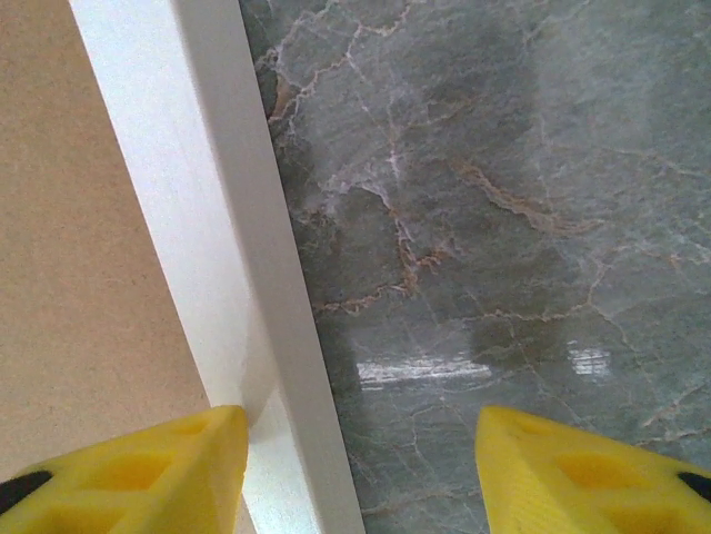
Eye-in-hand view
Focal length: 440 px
Is the point at (x=266, y=239) nearer the camera than the point at (x=168, y=392) is?

yes

distance the point at (x=74, y=204) and the point at (x=220, y=274)
Round it.

6 cm

How far back is the point at (x=92, y=368) relative to the point at (x=601, y=179), as seen by the camera? Round it.

4 cm

Quick one: depth of the point at (x=74, y=204)? Round it.

11 cm

Guess how far the point at (x=617, y=408) is from the lens. Round it.

10 cm

what depth is the point at (x=220, y=274) at
Round it.

8 cm

